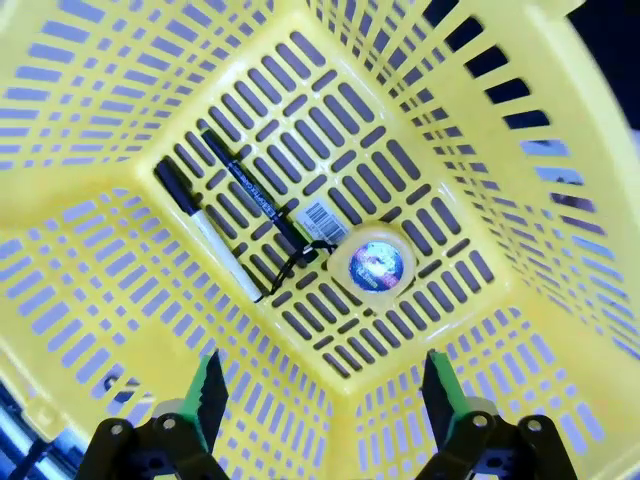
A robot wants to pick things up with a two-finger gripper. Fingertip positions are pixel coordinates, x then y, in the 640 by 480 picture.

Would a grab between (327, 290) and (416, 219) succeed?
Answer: Yes

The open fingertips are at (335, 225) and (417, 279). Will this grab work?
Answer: Yes

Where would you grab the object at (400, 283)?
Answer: [[338, 295], [411, 218]]

